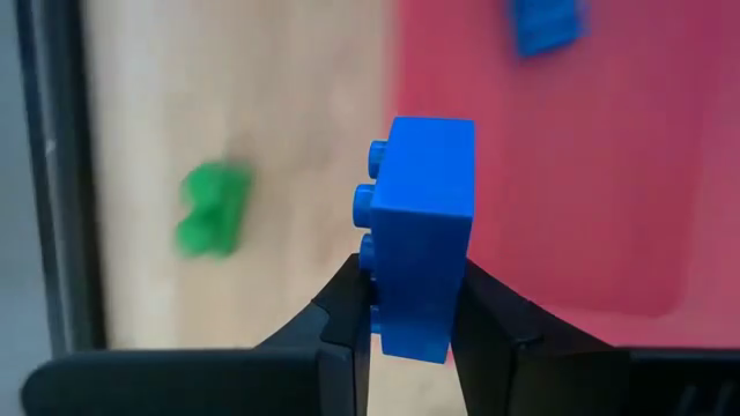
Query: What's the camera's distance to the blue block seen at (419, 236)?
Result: about 0.074 meters
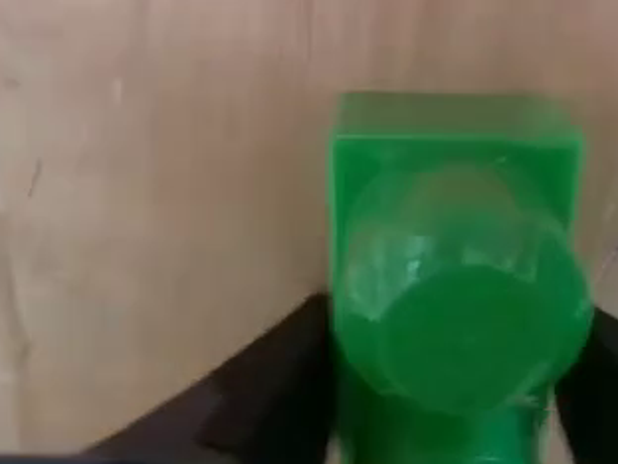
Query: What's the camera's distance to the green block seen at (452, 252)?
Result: about 0.068 meters
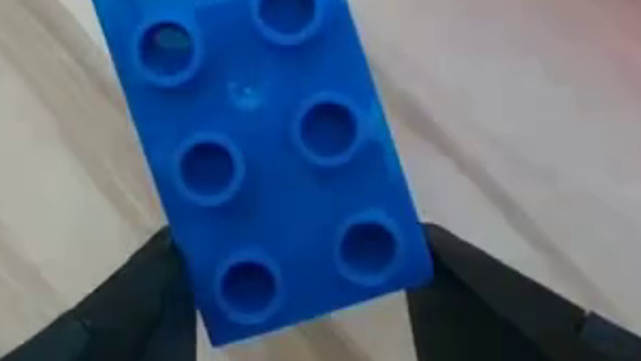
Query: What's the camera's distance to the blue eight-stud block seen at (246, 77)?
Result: about 0.091 meters
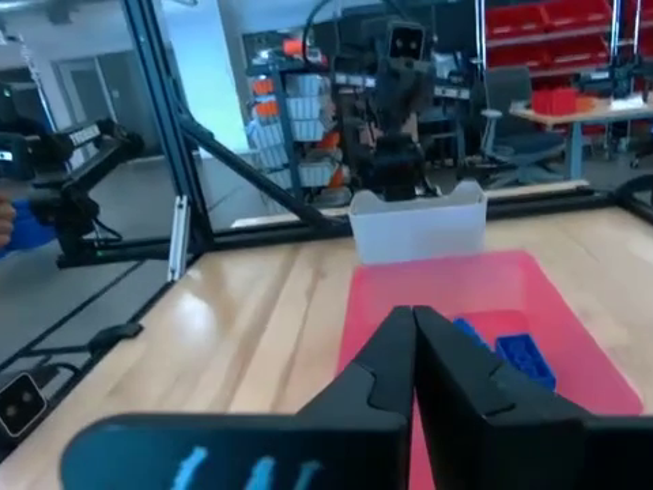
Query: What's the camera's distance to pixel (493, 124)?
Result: about 3.358 meters
